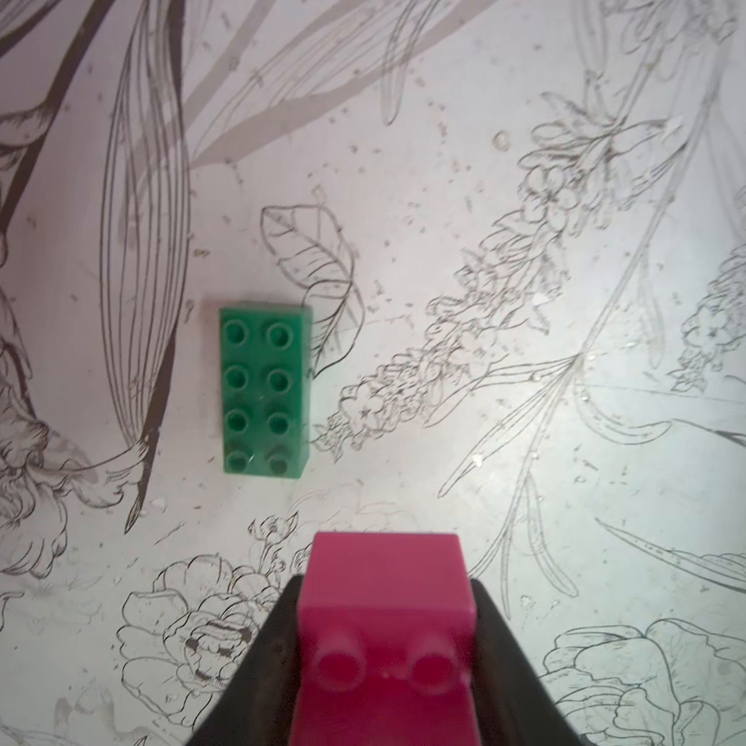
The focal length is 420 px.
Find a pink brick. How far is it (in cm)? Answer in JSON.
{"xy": [388, 612], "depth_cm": 7.3}
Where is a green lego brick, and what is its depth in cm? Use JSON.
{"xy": [263, 332], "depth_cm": 15.6}
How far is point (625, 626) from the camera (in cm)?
20.5
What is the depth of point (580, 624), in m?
0.206
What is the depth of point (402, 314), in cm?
17.2
